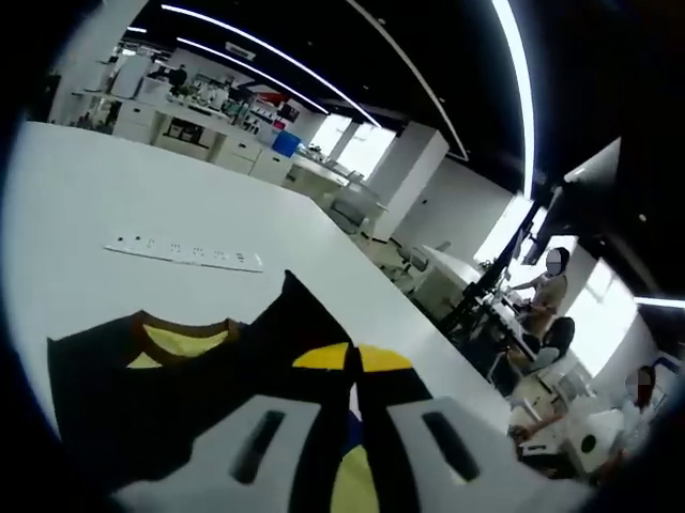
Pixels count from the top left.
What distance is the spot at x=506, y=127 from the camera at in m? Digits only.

2.38

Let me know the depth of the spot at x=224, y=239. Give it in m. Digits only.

0.39

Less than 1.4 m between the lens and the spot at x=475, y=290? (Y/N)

Y.

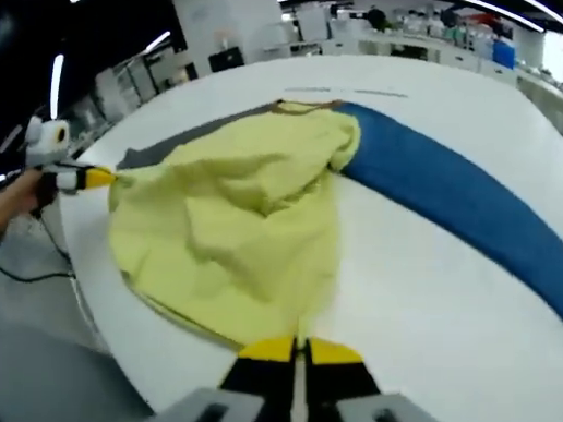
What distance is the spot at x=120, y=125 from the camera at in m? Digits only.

1.13

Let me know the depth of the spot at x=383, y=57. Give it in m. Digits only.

0.74

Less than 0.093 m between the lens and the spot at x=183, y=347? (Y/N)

N.

